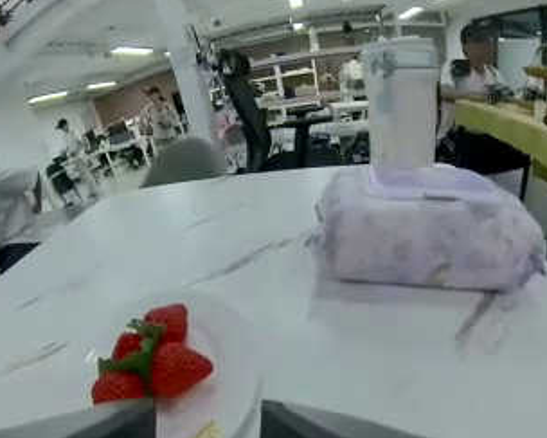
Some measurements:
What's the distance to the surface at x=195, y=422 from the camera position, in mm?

121 millimeters

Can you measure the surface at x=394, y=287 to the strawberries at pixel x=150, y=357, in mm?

187 millimeters

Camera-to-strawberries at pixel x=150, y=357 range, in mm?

128 millimeters

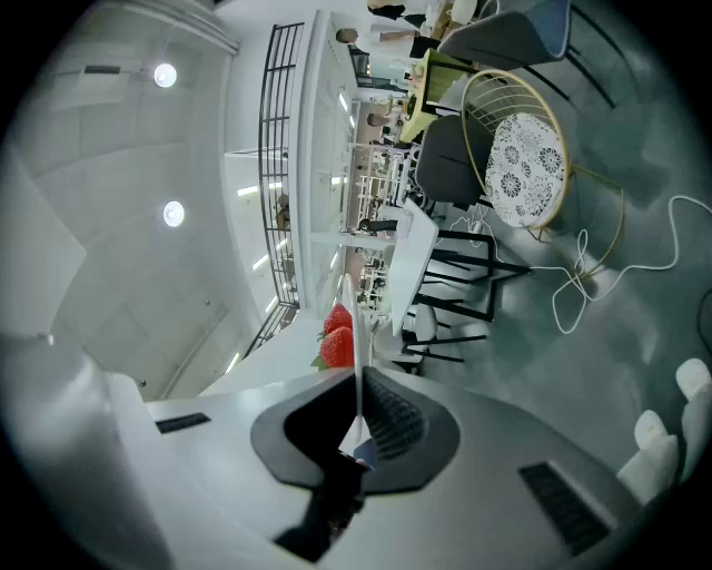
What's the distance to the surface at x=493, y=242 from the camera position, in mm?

1107 millimeters

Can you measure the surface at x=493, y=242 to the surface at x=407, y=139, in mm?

1725 millimeters

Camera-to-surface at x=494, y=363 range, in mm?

937 millimeters

